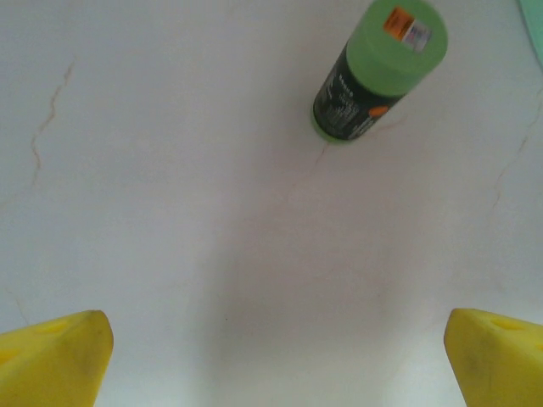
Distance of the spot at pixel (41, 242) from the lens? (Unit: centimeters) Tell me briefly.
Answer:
Close to 22.5 centimetres.
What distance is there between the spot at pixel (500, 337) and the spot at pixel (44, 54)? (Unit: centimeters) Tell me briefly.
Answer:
Looks like 31.6 centimetres.
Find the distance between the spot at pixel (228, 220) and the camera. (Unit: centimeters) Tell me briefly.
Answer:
I'd say 24.8 centimetres.
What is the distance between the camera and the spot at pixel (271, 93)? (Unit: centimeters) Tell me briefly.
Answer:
About 27.2 centimetres.
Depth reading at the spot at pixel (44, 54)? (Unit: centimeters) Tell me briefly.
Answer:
24.8 centimetres or so.
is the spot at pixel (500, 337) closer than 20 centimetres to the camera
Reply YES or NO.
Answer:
YES
